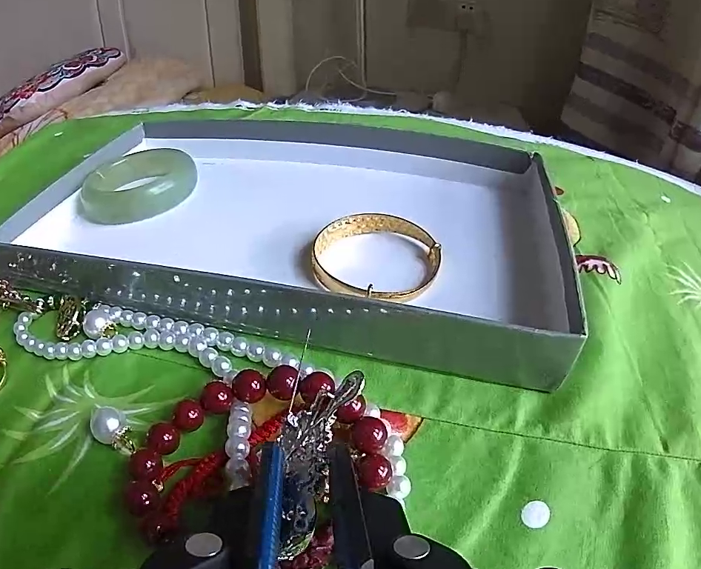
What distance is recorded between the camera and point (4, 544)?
0.102 m

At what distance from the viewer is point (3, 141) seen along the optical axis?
74.6 centimetres

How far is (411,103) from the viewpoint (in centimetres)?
89.7

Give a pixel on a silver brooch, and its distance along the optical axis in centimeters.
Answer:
(315, 424), 12.7 centimeters

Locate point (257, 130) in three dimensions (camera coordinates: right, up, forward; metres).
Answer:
(-0.063, 0.110, 0.306)

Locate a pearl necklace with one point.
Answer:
[148,340]

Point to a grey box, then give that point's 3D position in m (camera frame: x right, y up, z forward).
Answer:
[283,318], at (-0.025, -0.012, 0.169)

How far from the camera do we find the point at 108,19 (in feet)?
3.068

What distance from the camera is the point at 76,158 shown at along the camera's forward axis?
0.350 m

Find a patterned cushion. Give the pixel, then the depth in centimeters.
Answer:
(52,83), 74.3 centimeters

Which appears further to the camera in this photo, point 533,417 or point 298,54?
point 298,54

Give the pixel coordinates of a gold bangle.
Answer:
[375,258]

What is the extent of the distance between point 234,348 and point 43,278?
11.4 cm

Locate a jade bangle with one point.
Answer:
(138,184)

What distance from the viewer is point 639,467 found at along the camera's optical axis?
5.30 inches

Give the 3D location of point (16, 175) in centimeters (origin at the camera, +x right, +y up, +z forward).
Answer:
(-30.8, 11.6, 33.9)

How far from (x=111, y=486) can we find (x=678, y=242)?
1.177 feet

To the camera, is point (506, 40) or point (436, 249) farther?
point (506, 40)

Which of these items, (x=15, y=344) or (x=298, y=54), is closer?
(x=15, y=344)

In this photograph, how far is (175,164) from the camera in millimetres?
271

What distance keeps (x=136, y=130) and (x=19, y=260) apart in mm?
161

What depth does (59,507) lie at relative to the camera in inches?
4.61

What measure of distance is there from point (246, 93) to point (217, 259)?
878 millimetres
